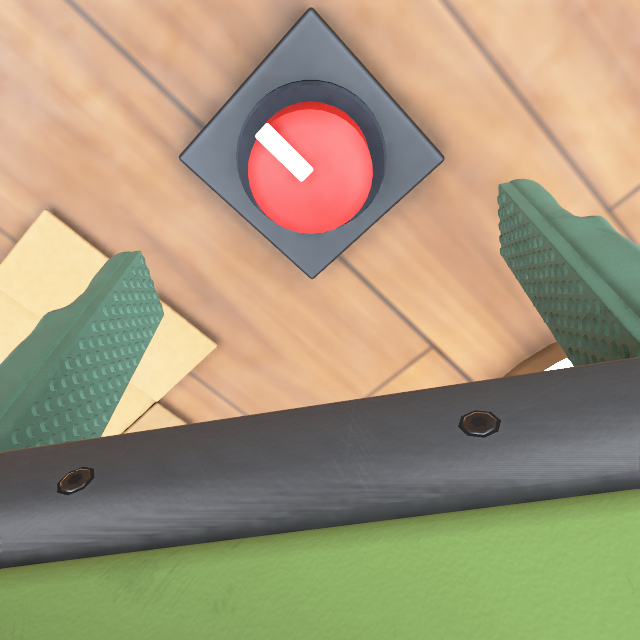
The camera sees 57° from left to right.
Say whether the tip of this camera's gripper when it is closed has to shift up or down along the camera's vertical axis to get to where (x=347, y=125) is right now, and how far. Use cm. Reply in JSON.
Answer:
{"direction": "up", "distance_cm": 6.2}

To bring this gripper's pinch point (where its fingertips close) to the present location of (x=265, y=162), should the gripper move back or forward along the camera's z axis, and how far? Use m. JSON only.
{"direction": "forward", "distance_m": 0.071}

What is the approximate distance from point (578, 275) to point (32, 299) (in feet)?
1.005

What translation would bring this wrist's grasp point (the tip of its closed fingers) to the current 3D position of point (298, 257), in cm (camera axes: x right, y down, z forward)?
(-1.2, -1.2, 12.7)

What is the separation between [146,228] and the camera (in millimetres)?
318

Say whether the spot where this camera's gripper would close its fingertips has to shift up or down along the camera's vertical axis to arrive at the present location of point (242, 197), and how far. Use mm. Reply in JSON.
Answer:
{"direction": "up", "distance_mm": 41}

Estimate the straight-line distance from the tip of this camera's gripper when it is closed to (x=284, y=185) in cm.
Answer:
8.7

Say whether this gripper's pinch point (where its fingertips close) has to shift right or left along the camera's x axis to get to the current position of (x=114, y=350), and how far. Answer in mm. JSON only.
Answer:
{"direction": "left", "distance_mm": 55}

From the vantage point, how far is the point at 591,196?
0.308m

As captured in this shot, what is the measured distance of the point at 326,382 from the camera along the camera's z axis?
1.205 feet

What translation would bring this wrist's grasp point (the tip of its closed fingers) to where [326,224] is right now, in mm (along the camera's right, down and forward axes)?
(3, -23, 86)

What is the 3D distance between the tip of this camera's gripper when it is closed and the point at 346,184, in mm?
86

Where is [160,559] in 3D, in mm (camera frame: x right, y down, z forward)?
(-16, 24, 59)

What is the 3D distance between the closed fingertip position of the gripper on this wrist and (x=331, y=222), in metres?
0.089

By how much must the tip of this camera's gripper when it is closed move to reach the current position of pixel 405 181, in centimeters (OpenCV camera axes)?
(4.2, -4.8, 10.7)

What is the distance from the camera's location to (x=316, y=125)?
24.8 centimetres

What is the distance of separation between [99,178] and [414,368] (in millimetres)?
210

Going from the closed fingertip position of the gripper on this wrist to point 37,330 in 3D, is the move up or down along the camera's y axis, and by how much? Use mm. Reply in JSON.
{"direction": "down", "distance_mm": 24}

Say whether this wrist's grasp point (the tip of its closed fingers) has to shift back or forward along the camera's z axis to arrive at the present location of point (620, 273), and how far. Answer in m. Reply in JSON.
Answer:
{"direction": "back", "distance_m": 0.072}

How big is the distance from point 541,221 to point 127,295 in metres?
0.114
